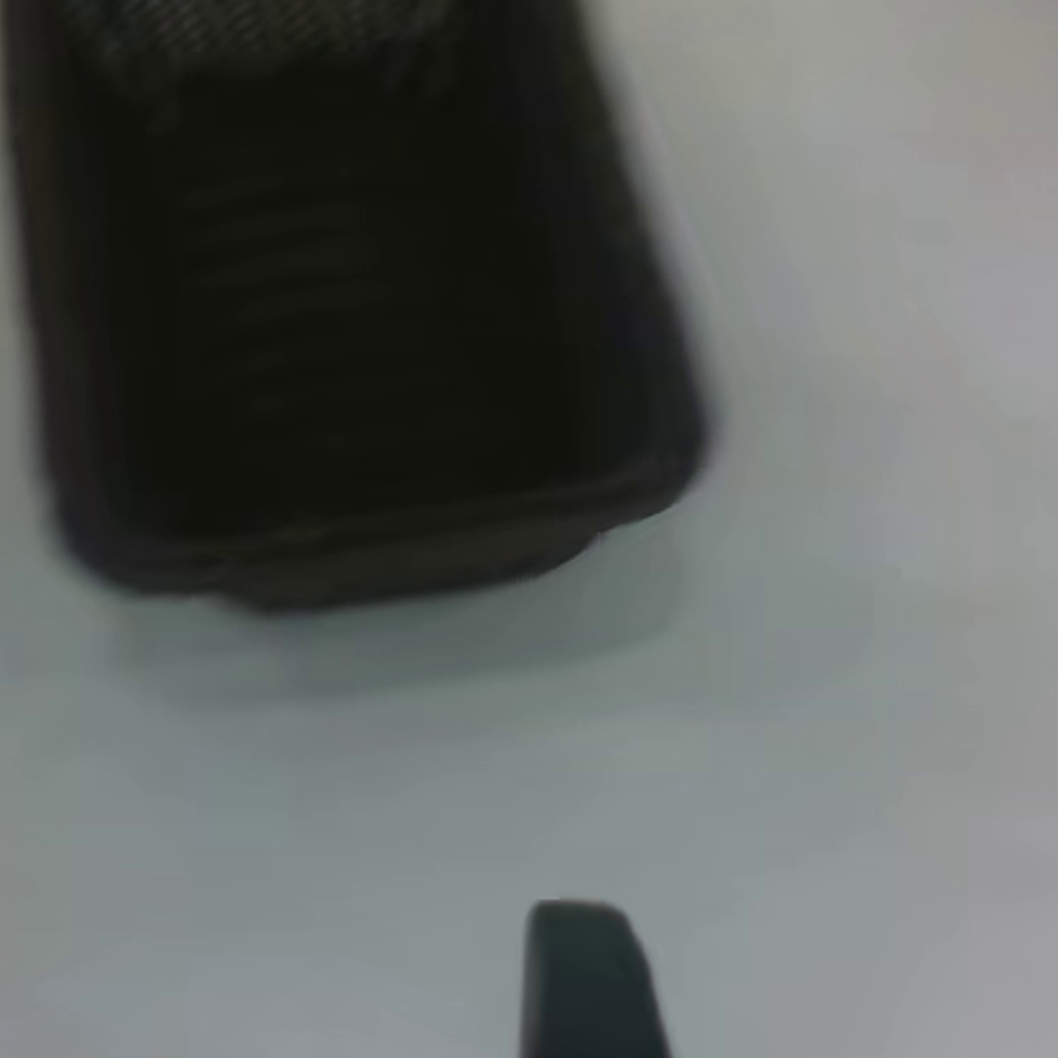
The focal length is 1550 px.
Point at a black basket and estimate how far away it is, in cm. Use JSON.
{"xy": [341, 307], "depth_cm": 58.8}
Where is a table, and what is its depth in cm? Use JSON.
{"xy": [264, 844], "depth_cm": 50.5}
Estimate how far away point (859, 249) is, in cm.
58.6
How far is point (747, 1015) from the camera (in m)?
0.469
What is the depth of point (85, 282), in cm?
49.1
